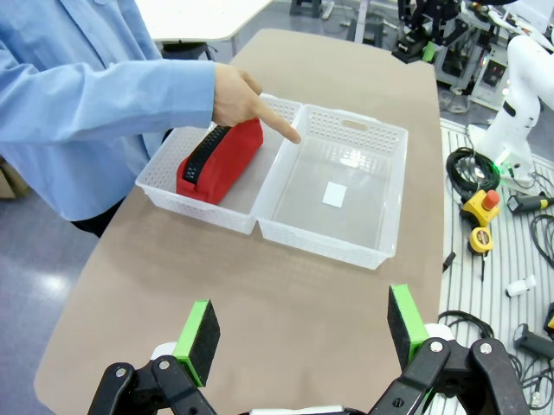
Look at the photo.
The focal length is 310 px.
1. What distance separates the pouch at x=221, y=159 from the camera? Answer in centimeters.
Roughly 51.7 cm
2. Measure how much further back the spot at x=196, y=18 is relative to the spot at x=437, y=277. Answer in centimeters.
Roughly 57.3 cm
3. Which one is deeper in the image, the spot at x=490, y=362 or the spot at x=72, y=157?
The spot at x=72, y=157
4. Guess how far the spot at x=42, y=314 is from the lens. Answer in centimeters.
Roughly 129.1 cm
5. I'm wondering how far the pouch at x=221, y=159 is from the spot at x=437, y=277. Answer in centimeters.
Roughly 42.0 cm
6. Along the camera's optical axis, how much farther is the spot at x=11, y=237 than the spot at x=300, y=348? Answer in centimeters.
Roughly 110.5 cm
